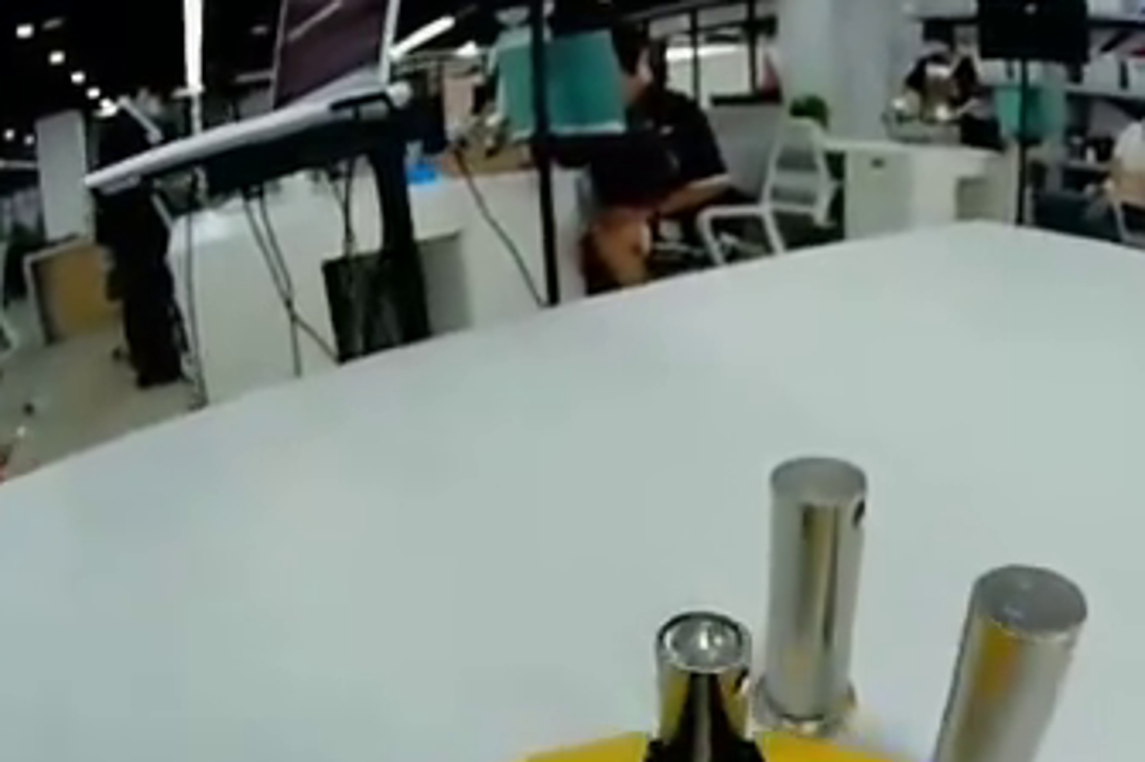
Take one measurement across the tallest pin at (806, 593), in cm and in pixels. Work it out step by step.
Actual size ~ 1.9 cm
Edge pixels: (765, 591), (854, 597)
Size in the image = sqrt((854 - 765)**2 + (597 - 591)**2) = 89 px
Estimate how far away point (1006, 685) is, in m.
0.099
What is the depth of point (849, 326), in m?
0.454
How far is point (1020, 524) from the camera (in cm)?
23.0
